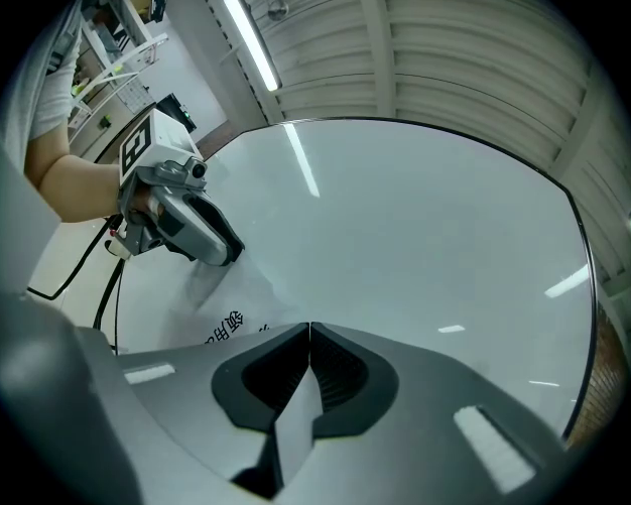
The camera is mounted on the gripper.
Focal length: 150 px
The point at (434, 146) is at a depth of 176 mm.
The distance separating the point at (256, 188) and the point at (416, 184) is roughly 236 mm.
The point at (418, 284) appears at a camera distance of 102 mm.
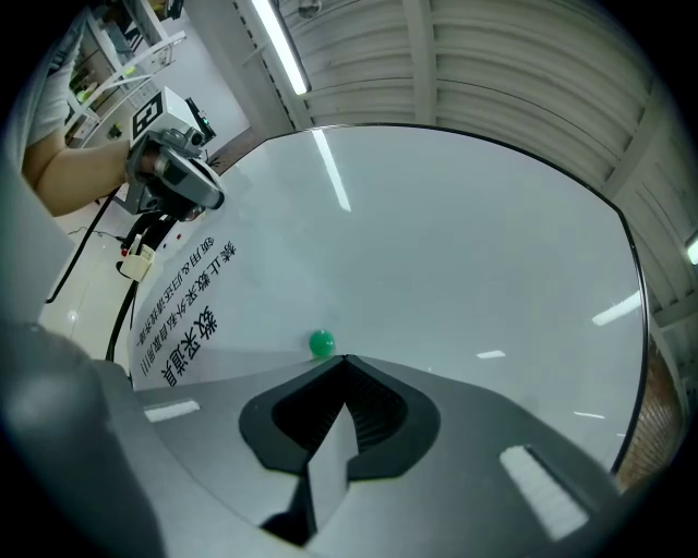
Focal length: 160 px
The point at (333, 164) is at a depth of 249 mm.
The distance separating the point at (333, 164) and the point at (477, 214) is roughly 232 mm.
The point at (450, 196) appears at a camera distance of 153 mm.
